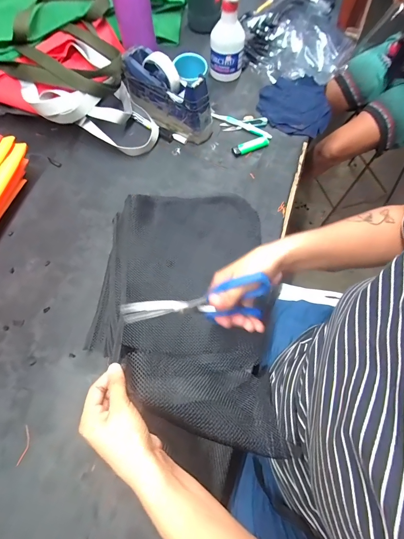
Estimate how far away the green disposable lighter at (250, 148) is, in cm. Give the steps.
Edge pixels: (232, 153), (269, 139)
Physical size ~ 8.4 cm
Size in pixels = sqrt((269 - 232)**2 + (153 - 139)**2) = 40 px
Focal length ~ 270 px
Distance from the camera = focal length * physical size / size in pixels = 270 * 8.4 / 40 = 56.7 cm
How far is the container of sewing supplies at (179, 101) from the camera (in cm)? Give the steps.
Edge pixels: (123, 68), (212, 121)
Physical size ~ 21.9 cm
Size in pixels = sqrt((212 - 123)**2 + (121 - 68)**2) = 104 px
Distance from the camera = focal length * physical size / size in pixels = 270 * 21.9 / 104 = 56.9 cm
